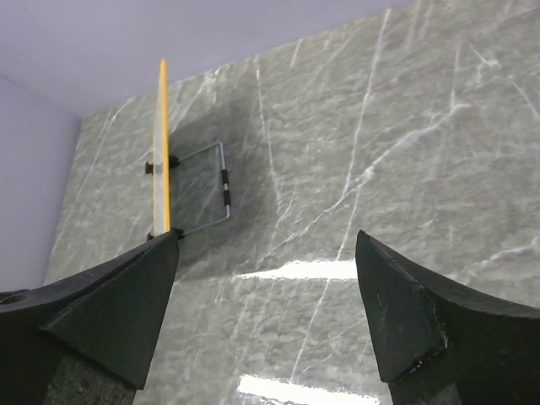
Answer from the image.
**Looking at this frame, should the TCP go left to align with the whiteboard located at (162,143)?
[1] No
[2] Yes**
2

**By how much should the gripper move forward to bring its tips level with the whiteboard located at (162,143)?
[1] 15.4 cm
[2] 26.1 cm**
2

